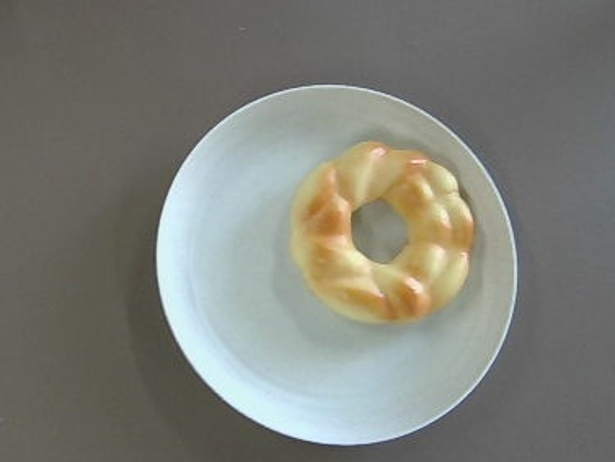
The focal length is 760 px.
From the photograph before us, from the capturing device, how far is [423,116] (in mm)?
434

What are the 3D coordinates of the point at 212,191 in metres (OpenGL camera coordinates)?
(-0.053, 0.022, -0.422)

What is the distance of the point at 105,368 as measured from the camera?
0.412 meters

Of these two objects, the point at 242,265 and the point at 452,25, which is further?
the point at 452,25

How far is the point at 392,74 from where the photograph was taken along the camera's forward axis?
0.476m

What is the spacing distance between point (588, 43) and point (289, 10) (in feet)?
0.641

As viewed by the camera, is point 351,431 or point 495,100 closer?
point 351,431

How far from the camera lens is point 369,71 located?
47.4cm

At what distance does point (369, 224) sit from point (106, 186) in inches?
6.02

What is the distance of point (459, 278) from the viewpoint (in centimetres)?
42.0

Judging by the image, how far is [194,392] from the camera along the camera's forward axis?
0.420 m

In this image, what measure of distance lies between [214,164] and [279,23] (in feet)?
0.356

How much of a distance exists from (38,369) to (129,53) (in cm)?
19.1

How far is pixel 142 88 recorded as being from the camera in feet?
1.455

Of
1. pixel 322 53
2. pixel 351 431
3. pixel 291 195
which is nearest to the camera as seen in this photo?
pixel 351 431

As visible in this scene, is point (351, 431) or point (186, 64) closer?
point (351, 431)

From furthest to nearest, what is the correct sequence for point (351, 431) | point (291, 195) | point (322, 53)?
point (322, 53), point (291, 195), point (351, 431)

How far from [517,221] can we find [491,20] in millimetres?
131

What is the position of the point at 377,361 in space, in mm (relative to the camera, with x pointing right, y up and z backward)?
(39, -73, -431)

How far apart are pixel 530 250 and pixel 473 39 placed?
137 mm

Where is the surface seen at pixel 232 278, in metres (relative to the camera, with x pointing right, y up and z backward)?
(-0.042, -0.027, -0.424)

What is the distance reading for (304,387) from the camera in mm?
419

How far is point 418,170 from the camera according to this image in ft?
1.379
